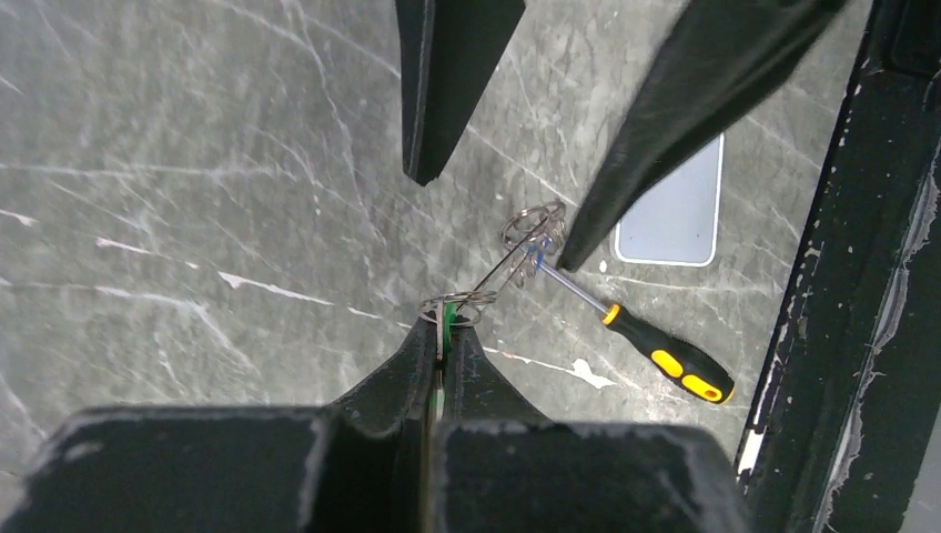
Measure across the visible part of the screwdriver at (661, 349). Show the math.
Actual size ≈ 16.2 cm
Opposite edges: (538, 267), (731, 396)
Size in the image = √((731 − 538)² + (396 − 267)²) = 232 px
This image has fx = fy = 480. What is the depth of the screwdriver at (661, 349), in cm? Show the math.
Depth = focal length × actual size / size in the image = 480 × 16.2 / 232 = 33.5 cm
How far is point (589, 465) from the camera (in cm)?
3.2
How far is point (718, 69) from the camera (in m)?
0.083
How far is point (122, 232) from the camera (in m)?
0.400
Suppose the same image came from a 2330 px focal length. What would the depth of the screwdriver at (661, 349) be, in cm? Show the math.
Depth = focal length × actual size / size in the image = 2330 × 16.2 / 232 = 162.7 cm
